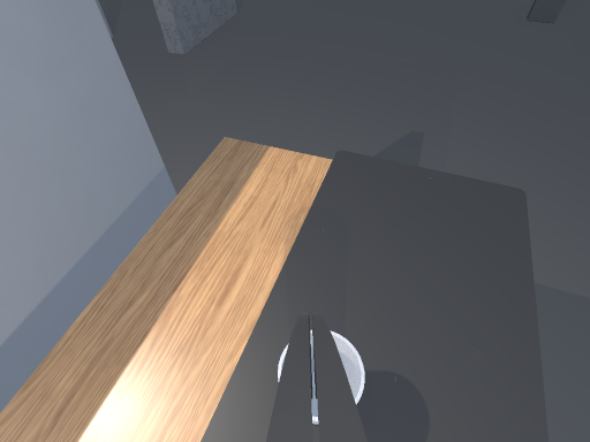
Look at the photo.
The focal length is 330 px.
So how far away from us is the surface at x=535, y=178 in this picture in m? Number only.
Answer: 1.45
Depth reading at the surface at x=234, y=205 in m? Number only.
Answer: 0.53
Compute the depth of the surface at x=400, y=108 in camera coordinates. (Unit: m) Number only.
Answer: 1.83
